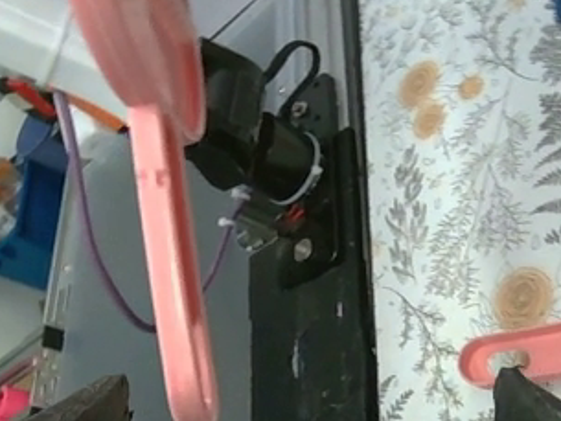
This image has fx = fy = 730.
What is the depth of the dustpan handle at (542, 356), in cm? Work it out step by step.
Real size ≈ 2.5 cm
Endpoints: (539, 329), (546, 378)
Size in pixels = sqrt((546 - 539)^2 + (378 - 329)^2) = 49 px
Depth = focal length * real size / size in pixels = 730 * 2.5 / 49 = 37.2 cm
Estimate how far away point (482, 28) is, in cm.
52.1
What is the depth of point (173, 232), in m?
0.173
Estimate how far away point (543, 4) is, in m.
0.484
